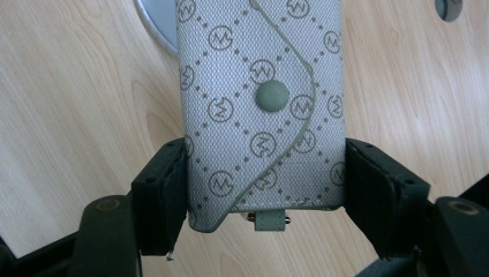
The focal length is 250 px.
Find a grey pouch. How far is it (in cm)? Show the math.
Location: (260, 46)
Edge pixels: (185, 116), (342, 111)
Size in pixels = sqrt((342 - 185)^2 + (116 - 111)^2) = 157 px
True size ≈ 5.3 cm
Depth = focal length * true size / size in pixels = 250 * 5.3 / 157 = 8.4 cm
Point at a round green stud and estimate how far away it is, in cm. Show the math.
Location: (272, 92)
Edge pixels: (256, 95), (288, 95)
Size in pixels = 288 - 256 = 32 px
True size ≈ 1.0 cm
Depth = focal length * true size / size in pixels = 250 * 1.0 / 32 = 7.8 cm
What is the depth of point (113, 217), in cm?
6.2
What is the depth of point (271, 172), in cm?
8.4
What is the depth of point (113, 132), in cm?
20.1
